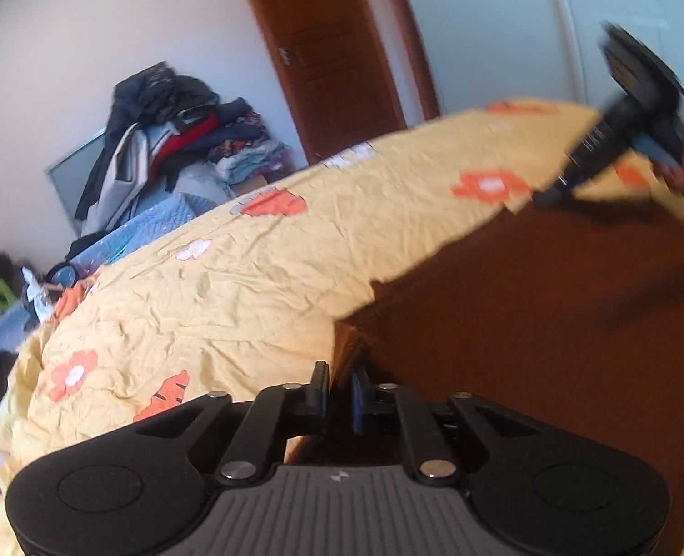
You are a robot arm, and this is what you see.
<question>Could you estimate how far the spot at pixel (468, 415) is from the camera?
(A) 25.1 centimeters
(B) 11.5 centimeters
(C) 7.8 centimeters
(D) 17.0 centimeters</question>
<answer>(C)</answer>
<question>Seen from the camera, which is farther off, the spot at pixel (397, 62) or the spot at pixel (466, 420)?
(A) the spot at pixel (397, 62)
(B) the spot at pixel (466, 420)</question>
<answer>(A)</answer>
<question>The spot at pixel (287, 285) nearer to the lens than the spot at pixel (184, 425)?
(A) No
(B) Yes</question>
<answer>(A)</answer>
